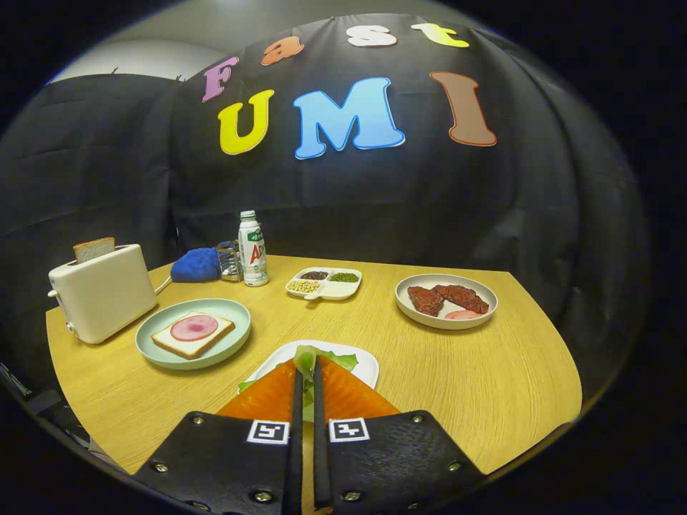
Operator: Compared with the drink bottle located at (252, 249), is point (411, 313) farther from the camera? Return a boolean.
Robot: false
Operator: Compared with the white plate located at (418, 315), is the white tray located at (366, 365) farther from the camera? Return a boolean.
Robot: false
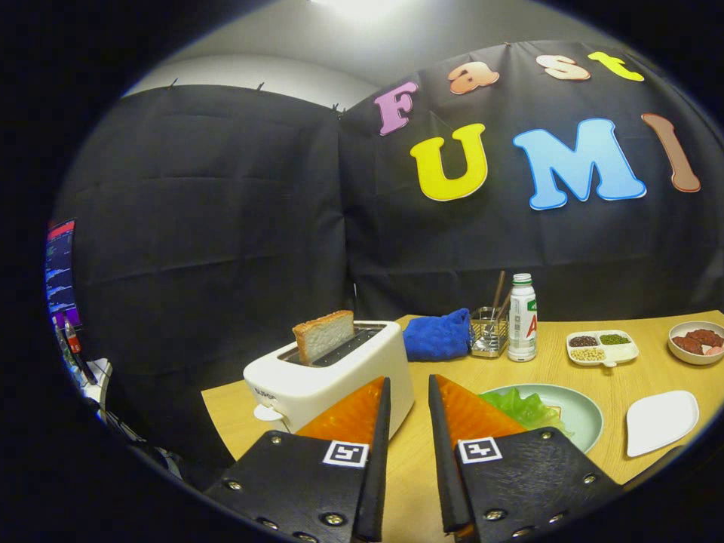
Operator: Compared with the pale green round plate located at (583, 411), is point (363, 246) farther from the camera? Return a boolean.
Robot: true
Operator: Compared with the tan bread slice located at (324, 335), is point (465, 332) farther from the camera? Return a boolean.
Robot: true
